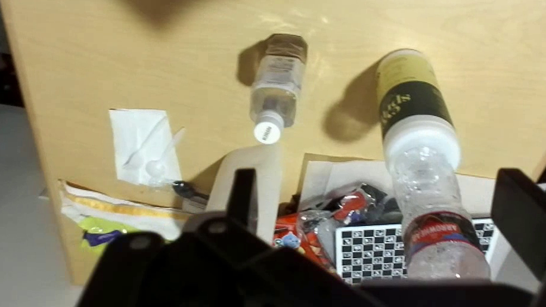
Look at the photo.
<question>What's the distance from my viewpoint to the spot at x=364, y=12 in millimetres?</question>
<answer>597 mm</answer>
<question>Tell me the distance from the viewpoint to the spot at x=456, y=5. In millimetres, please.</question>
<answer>575 mm</answer>
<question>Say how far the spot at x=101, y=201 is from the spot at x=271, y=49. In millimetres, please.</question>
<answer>480 mm</answer>
